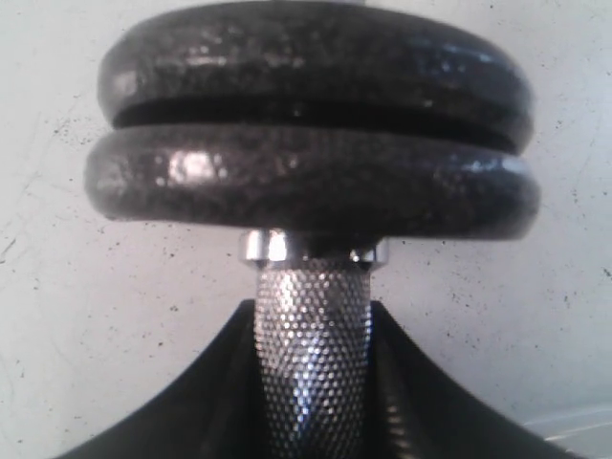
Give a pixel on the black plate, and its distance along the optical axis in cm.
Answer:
(316,68), 6.0 cm

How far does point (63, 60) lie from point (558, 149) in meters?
0.160

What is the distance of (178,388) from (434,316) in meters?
0.088

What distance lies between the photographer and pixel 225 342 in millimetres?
87

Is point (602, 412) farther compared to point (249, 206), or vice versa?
point (602, 412)

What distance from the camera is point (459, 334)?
13.9cm

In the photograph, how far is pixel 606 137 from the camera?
169mm

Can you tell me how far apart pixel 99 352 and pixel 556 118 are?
16.1 centimetres

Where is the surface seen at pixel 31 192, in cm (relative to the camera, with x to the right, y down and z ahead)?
(-7.3, -0.4, 12.6)

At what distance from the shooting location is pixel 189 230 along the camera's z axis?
0.134m

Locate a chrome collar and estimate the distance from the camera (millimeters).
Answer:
(316, 247), 81 millimeters

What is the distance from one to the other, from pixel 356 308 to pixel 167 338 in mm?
63

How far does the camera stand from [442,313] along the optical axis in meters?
0.139

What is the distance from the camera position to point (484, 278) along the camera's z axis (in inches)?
5.71

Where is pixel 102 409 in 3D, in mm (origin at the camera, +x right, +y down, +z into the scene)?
(-50, 50, 117)

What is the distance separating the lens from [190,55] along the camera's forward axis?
2.50 inches

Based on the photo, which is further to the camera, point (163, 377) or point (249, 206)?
point (163, 377)

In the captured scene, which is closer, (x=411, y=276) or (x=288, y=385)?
(x=288, y=385)

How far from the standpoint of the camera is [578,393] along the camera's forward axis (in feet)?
0.469

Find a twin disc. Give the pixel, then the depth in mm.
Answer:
(312, 186), 59 mm
